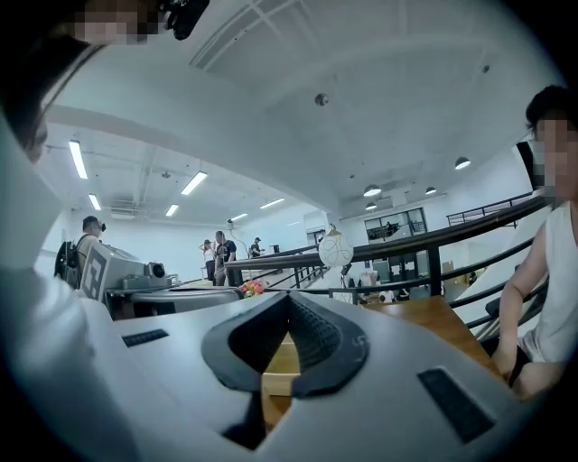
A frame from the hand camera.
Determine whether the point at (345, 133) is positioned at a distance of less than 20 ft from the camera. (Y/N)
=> Y
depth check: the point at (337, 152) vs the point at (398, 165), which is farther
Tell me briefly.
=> I'd go with the point at (398, 165).
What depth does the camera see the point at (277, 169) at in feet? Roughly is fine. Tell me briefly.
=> Roughly 7 ft.
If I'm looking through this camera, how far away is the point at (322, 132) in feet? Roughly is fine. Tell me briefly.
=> The camera is 8 ft from the point at (322, 132).
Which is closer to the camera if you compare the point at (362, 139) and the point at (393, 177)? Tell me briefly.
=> The point at (362, 139) is nearer the lens.
